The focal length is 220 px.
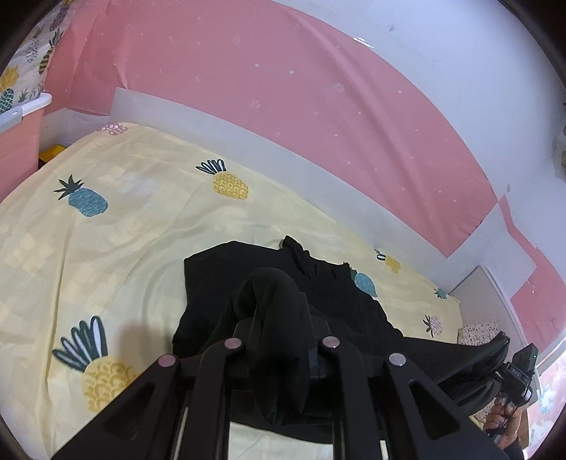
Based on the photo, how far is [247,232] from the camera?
53.8 cm

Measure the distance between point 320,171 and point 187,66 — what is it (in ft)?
1.92

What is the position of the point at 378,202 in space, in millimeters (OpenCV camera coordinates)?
(373, -153, 761)

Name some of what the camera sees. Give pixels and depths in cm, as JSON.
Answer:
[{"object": "pink wall panel", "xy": [247, 71], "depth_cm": 50.0}, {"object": "black garment", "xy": [339, 293], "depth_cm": 49.7}, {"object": "pineapple-print bedsheet", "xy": [105, 247], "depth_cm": 29.7}]

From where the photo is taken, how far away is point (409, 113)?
1.778 feet

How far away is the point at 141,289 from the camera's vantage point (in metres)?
0.30

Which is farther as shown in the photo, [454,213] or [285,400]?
[454,213]

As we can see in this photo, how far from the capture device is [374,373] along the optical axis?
0.07 m

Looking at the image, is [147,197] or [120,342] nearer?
[120,342]

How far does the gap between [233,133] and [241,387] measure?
2.325 feet

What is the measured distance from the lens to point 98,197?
34.2 cm

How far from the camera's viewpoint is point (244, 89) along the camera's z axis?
539mm

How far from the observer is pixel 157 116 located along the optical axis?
57.1 centimetres

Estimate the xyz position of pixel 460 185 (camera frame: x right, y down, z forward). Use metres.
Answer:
(0.777, -0.248, 0.675)

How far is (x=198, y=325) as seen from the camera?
28.1 centimetres

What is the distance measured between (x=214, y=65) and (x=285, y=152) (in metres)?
0.38

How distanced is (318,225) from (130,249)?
1.871 feet
